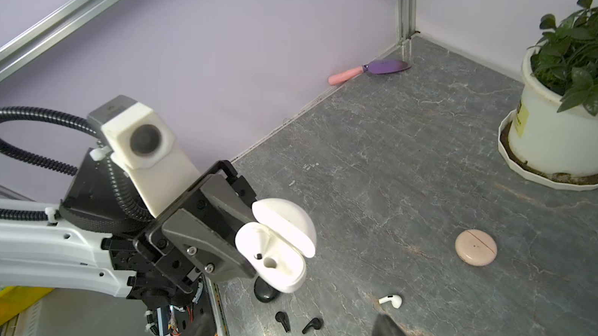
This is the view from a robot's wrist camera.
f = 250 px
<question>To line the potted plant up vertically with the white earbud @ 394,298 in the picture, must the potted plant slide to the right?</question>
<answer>no</answer>
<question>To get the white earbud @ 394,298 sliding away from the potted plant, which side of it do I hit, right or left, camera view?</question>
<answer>right</answer>
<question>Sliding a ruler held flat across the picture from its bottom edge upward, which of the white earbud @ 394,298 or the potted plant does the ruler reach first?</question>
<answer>the white earbud</answer>
